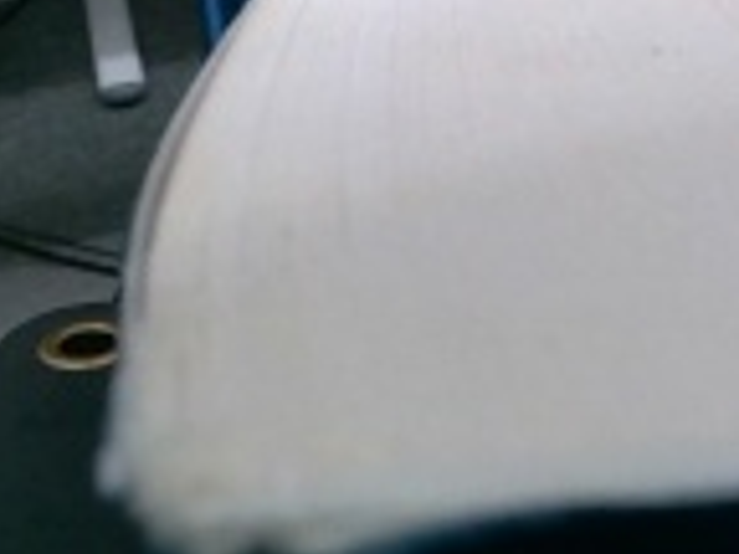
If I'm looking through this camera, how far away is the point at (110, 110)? 1694 mm
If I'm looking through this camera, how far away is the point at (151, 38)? 1819 mm
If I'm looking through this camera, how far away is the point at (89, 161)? 1607 mm
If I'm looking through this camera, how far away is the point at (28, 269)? 1468 mm
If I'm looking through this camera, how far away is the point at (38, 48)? 1804 mm
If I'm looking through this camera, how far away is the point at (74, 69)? 1765 mm
